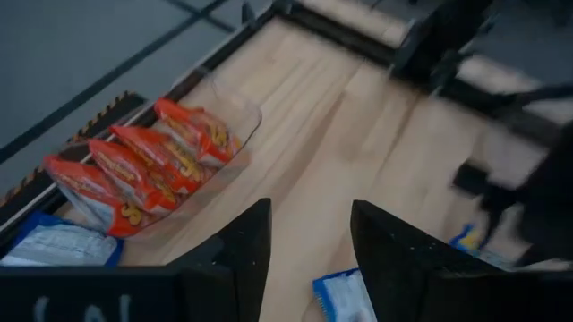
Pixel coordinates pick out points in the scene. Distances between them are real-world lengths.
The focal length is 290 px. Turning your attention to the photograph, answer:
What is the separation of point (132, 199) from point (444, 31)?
0.584 meters

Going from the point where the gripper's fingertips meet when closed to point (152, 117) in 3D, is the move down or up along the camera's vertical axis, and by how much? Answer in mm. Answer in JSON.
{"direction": "up", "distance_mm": 101}

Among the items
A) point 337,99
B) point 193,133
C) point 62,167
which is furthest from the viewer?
point 337,99

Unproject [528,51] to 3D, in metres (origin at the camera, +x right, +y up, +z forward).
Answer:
(2.005, 0.939, 2.393)

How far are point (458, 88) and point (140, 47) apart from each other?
2.083m

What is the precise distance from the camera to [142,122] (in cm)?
50.0

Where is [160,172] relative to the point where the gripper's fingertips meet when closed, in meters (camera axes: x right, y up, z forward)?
(-0.174, 0.008, 0.261)

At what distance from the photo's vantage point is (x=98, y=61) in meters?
1.918

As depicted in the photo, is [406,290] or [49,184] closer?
[406,290]

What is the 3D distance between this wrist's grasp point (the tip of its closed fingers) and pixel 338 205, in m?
0.385

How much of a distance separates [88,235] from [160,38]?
6.829ft

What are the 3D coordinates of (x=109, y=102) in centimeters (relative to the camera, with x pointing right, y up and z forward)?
(-110.0, 37.7, 176.6)

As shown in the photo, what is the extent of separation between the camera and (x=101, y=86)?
71.54 inches

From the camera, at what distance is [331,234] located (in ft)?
1.500

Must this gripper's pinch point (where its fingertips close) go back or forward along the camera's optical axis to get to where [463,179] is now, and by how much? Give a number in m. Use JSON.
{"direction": "forward", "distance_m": 0.243}

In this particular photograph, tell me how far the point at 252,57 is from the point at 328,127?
23.8cm

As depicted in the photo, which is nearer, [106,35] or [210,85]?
[210,85]

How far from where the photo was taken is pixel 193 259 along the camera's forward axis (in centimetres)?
6.3

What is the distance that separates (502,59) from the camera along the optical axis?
7.563 ft

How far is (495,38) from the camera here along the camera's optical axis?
2.438m

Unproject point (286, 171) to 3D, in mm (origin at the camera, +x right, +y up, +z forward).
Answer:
(-4, -13, 504)

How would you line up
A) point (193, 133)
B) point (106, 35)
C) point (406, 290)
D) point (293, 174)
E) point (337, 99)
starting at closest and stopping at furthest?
1. point (406, 290)
2. point (193, 133)
3. point (293, 174)
4. point (337, 99)
5. point (106, 35)

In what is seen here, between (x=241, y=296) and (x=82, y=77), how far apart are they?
228.3cm

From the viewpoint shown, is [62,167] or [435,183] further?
[435,183]

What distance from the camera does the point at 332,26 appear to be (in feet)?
2.316

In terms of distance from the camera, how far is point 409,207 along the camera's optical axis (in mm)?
497

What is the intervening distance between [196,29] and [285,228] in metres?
2.138
